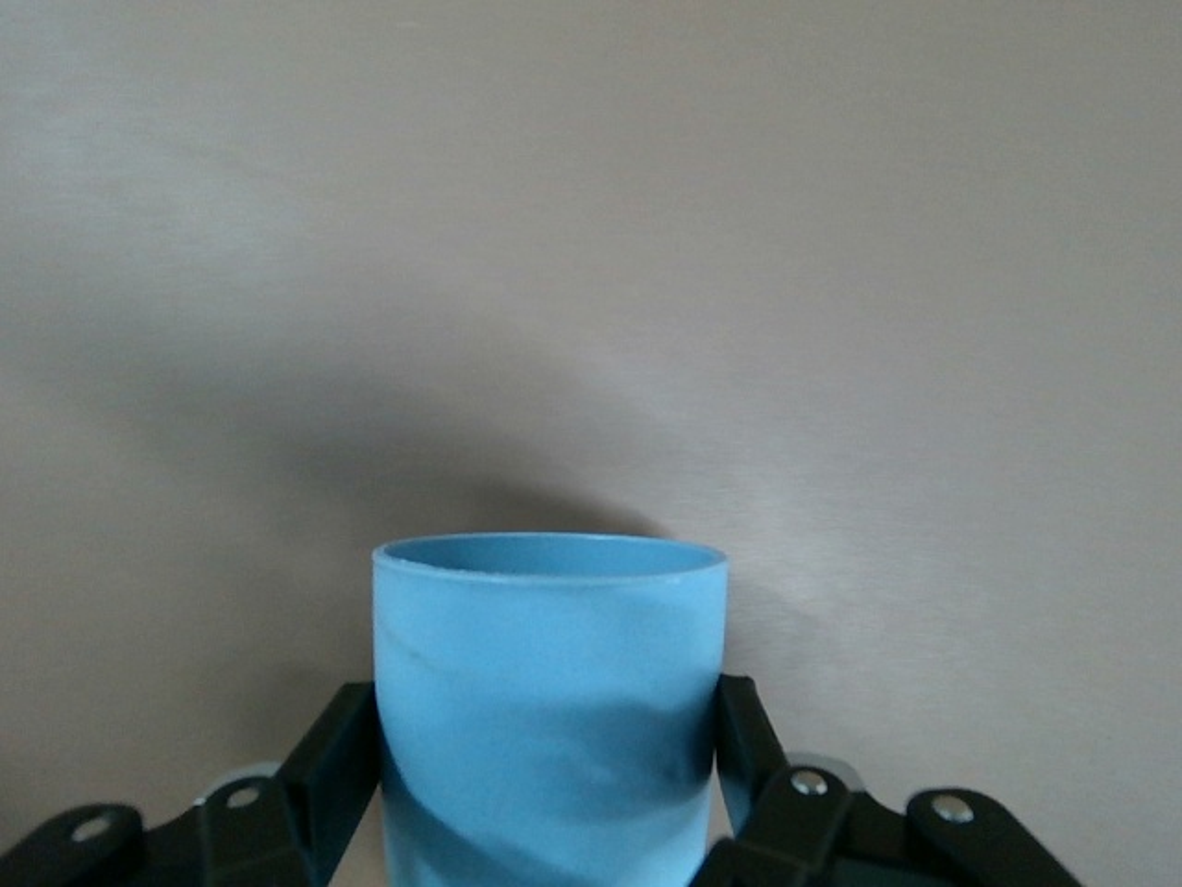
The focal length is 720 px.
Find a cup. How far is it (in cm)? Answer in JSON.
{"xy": [547, 664], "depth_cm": 12.4}
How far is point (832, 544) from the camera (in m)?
0.20
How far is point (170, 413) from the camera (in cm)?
20.1
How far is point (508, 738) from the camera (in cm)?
12.5
